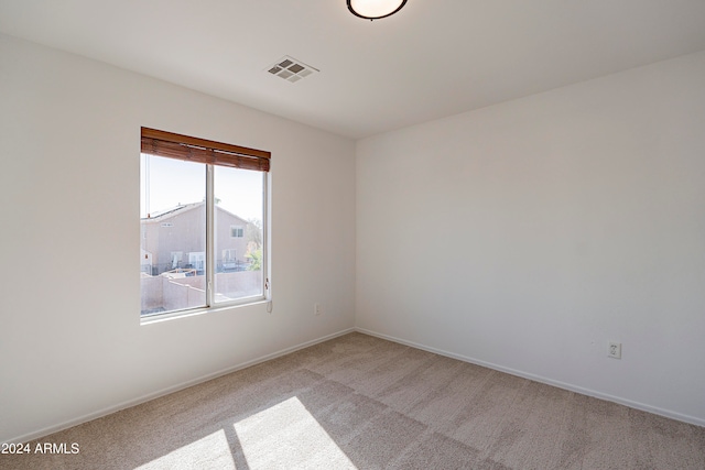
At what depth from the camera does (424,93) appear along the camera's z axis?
9.67ft

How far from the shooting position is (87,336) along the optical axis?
233 cm

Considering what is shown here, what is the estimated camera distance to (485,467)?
188cm

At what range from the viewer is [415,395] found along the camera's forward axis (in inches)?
106

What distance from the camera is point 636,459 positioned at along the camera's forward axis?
1938 mm

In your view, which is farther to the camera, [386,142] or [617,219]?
[386,142]

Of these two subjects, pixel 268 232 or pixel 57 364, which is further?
pixel 268 232

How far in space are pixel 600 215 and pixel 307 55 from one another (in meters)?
2.66

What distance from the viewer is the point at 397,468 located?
1.87m

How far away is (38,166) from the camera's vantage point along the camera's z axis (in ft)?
7.06

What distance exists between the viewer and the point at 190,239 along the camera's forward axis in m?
2.99

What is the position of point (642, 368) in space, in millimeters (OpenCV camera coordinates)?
(2235, 1026, 2475)

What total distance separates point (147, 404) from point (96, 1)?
2.75m

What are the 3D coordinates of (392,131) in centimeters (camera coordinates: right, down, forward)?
(51, -131, 406)

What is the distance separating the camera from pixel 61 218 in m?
2.23

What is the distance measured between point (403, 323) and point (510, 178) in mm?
2044

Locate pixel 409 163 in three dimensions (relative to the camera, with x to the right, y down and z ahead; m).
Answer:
(0.69, -0.87, 3.92)

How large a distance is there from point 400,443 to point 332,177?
2985 mm

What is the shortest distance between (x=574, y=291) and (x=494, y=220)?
93cm

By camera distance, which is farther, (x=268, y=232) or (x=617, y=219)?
(x=268, y=232)

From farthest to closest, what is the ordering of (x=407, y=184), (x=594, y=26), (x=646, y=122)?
1. (x=407, y=184)
2. (x=646, y=122)
3. (x=594, y=26)

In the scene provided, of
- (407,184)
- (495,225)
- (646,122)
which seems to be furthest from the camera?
(407,184)

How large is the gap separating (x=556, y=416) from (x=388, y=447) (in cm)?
132
